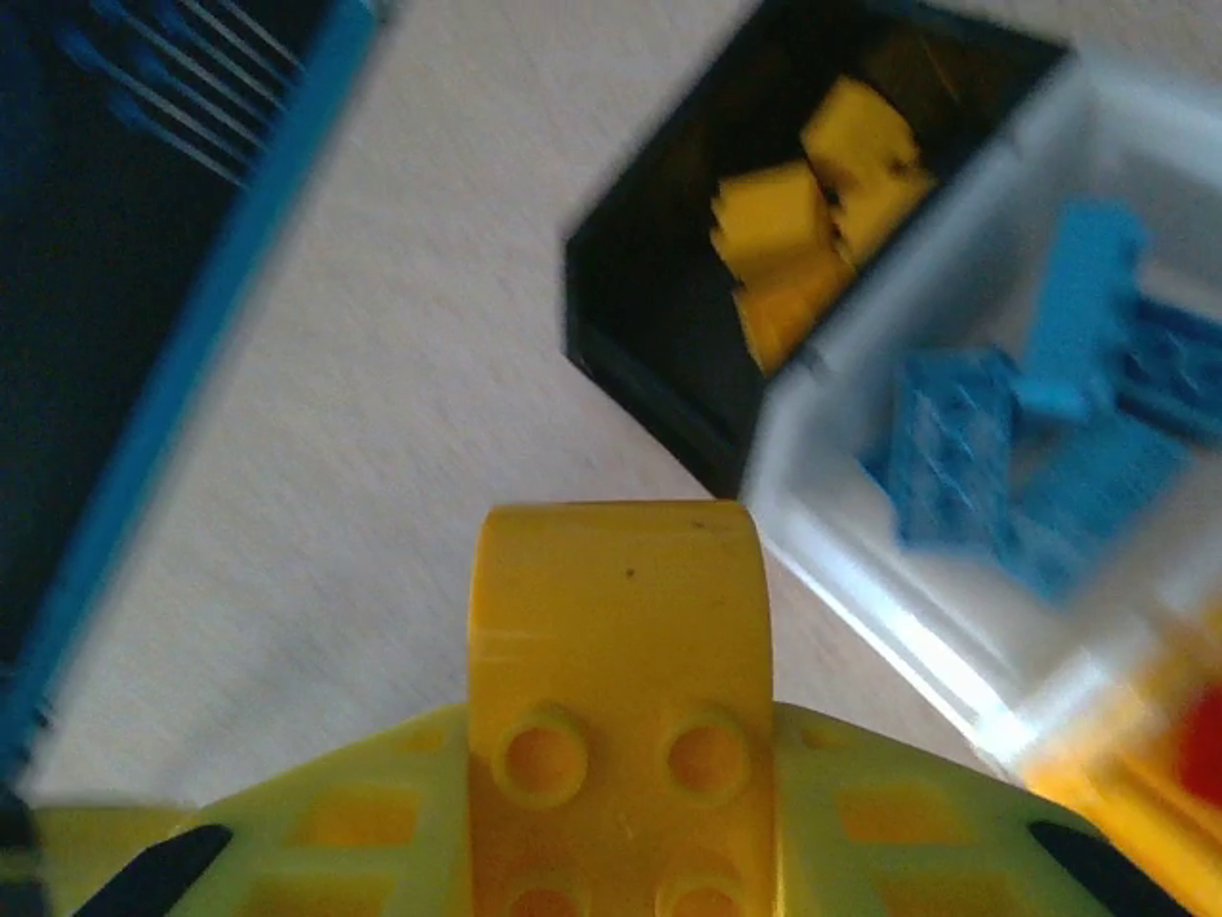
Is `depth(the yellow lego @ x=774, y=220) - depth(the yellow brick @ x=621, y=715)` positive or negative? Positive
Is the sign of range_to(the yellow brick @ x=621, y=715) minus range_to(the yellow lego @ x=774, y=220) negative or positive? Negative
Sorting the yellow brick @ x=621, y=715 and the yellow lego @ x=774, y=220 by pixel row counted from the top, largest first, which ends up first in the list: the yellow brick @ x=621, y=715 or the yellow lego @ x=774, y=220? The yellow brick
